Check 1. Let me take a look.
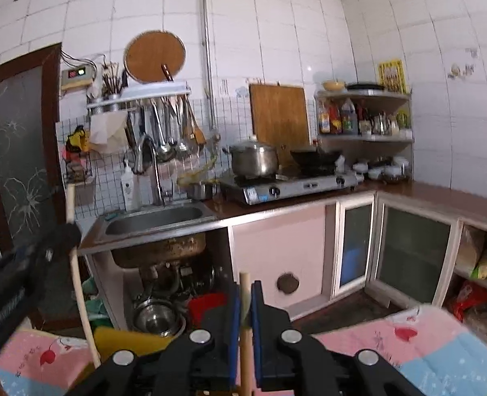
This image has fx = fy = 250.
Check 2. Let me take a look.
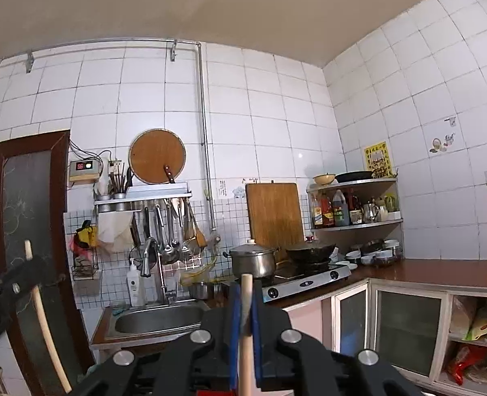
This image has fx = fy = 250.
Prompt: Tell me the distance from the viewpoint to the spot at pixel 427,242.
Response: 4.8 feet.

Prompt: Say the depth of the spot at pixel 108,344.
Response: 2.5 feet or so.

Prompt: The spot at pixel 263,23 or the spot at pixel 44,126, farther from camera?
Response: Farther: the spot at pixel 263,23

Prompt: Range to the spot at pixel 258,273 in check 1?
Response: Depth: 3.9 feet.

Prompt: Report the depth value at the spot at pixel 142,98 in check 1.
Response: Depth: 4.1 feet.

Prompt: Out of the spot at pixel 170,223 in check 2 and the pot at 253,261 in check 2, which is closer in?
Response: Pretty sure it's the pot at 253,261 in check 2.

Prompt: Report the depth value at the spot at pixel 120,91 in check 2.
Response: The spot at pixel 120,91 in check 2 sits about 4.9 feet away.

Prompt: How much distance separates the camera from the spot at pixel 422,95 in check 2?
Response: That's 4.6 feet.

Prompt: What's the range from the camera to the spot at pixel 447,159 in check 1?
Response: It's about 4.2 feet away.

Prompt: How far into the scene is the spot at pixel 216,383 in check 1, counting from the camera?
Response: I'd say 0.2 feet.

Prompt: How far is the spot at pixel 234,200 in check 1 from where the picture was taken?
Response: I'd say 4.2 feet.

